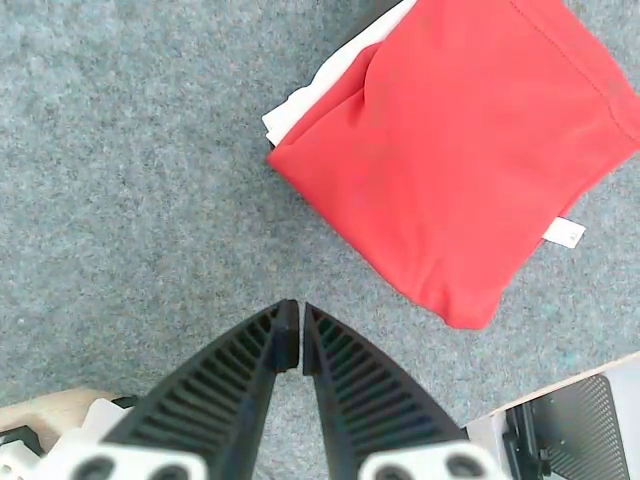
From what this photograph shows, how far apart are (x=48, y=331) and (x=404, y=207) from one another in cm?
19.6

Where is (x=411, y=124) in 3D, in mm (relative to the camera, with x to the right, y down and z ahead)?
(41, -59, 230)

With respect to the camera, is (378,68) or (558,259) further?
(558,259)

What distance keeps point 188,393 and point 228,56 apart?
0.223 meters

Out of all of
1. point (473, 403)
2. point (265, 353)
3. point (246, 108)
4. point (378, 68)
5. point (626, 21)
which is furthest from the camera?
point (626, 21)

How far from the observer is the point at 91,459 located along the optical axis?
71 millimetres

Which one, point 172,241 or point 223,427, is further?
point 172,241

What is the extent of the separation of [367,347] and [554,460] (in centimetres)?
106.6

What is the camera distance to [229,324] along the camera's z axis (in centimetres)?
25.7

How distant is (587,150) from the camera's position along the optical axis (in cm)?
24.3

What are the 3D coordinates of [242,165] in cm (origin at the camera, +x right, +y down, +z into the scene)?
(-5.2, -4.5, 26.8)

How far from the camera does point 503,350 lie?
334 millimetres

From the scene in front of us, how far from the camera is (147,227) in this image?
249 millimetres

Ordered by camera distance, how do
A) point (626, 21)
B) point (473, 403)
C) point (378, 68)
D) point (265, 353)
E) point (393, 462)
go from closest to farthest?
point (393, 462) < point (265, 353) < point (378, 68) < point (473, 403) < point (626, 21)

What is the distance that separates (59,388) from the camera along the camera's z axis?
0.782 ft

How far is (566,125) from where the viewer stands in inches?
9.42

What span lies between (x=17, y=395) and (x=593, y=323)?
0.395m

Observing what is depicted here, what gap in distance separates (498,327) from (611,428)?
0.681 m

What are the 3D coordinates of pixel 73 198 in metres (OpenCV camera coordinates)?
(-0.135, -0.022, 0.239)

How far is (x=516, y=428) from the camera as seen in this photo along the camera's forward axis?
3.409 ft

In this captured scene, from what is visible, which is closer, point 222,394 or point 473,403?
point 222,394

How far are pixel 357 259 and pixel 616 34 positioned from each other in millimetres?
288

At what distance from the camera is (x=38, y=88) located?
23.3 cm
